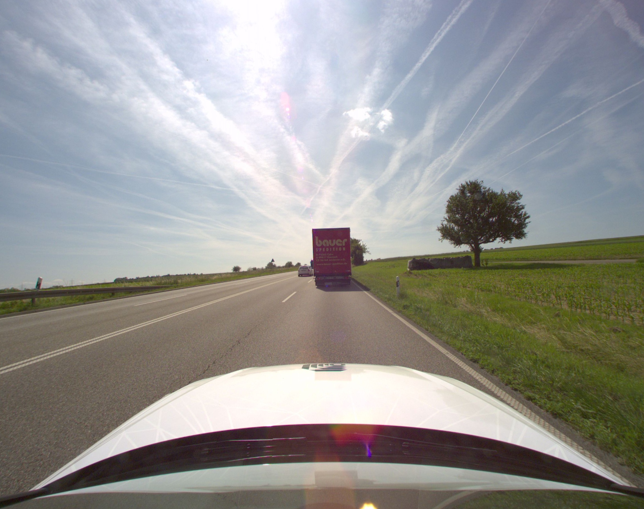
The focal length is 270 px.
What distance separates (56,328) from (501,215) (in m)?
39.5

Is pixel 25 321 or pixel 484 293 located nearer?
pixel 25 321

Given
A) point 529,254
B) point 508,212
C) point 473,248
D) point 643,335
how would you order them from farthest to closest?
point 529,254
point 473,248
point 508,212
point 643,335

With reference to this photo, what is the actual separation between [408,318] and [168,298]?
12198 mm

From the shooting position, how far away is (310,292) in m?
14.4

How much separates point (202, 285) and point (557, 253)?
56.8 m

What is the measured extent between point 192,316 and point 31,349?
3530 millimetres

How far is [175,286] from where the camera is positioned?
20.3 m

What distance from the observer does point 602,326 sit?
21.6 feet

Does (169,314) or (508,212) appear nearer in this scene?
(169,314)

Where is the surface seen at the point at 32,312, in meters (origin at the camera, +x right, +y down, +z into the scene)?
(-11.32, 2.25, 10.24)

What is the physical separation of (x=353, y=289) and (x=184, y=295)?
1001cm

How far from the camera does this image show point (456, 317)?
22.7ft

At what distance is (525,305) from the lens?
9075mm

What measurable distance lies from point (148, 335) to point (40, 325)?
4544 mm

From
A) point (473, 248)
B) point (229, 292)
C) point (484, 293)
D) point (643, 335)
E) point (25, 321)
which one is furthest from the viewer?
point (473, 248)

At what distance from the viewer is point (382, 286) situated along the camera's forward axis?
1548cm

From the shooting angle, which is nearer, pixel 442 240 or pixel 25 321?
pixel 25 321

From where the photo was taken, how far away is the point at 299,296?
12.8 meters

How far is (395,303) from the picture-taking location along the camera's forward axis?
9.55 meters

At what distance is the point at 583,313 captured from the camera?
305 inches

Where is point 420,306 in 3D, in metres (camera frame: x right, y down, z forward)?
(2.91, 1.52, 7.84)

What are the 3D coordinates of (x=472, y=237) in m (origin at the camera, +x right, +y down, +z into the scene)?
(19.09, -2.13, 34.06)
